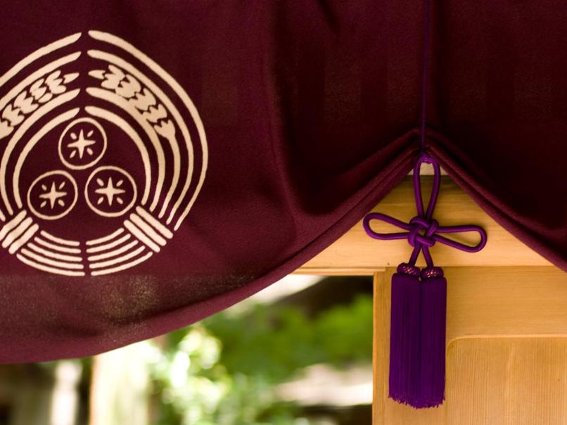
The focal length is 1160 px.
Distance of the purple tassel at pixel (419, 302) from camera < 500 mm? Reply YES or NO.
NO
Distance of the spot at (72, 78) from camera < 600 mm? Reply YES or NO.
NO
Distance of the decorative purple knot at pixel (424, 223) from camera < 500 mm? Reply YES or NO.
NO
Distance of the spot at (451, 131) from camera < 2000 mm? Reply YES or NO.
YES
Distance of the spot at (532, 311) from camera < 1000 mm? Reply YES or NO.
NO
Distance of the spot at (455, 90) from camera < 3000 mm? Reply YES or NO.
YES
